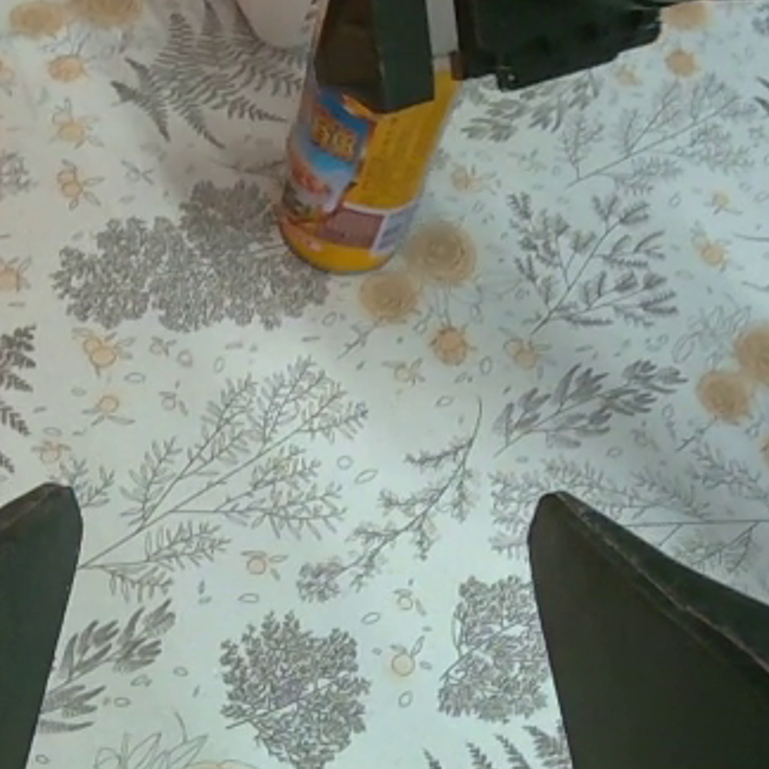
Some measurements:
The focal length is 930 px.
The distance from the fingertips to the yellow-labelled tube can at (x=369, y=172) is 27.2 centimeters.
